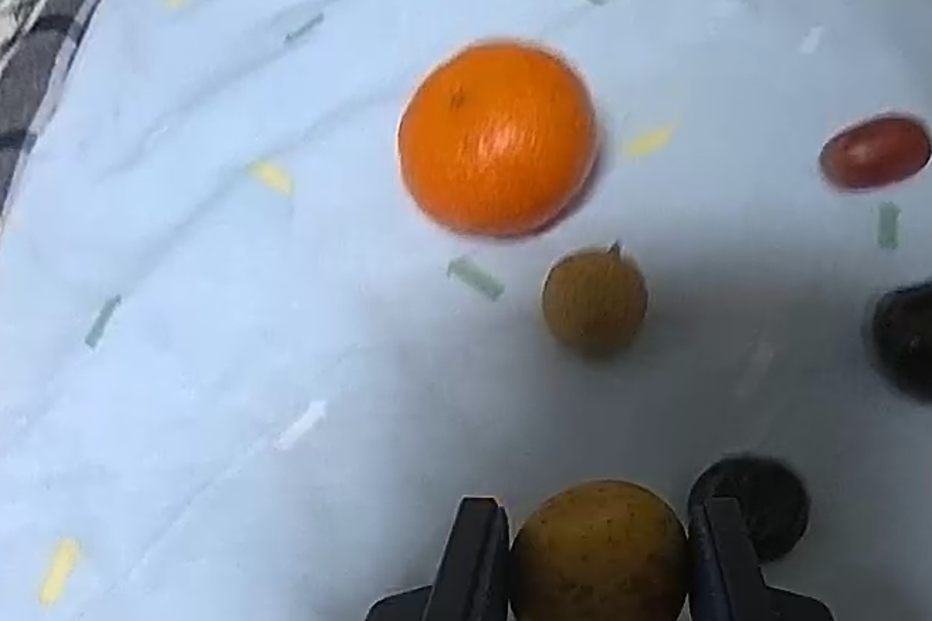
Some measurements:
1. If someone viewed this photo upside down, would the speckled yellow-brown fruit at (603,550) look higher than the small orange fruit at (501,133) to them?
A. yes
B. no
A. yes
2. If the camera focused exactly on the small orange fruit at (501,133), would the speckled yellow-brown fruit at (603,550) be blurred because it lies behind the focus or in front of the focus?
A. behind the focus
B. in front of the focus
B. in front of the focus
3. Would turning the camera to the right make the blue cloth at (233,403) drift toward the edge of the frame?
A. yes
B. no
A. yes
